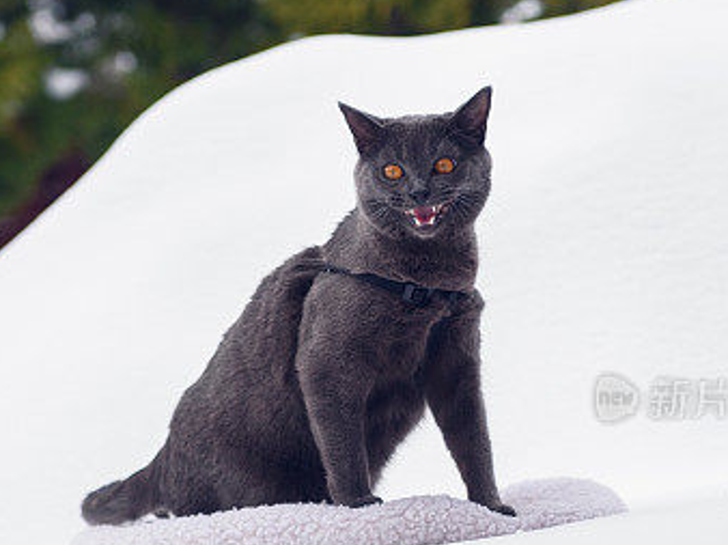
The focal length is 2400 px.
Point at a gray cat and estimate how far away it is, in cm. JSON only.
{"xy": [345, 343], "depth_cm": 202.1}
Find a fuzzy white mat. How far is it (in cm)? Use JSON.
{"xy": [317, 533], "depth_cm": 206.2}
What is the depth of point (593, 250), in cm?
308.2
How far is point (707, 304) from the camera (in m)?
2.974
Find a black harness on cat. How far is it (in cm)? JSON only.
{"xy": [403, 289], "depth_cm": 204.2}
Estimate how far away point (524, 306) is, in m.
3.030
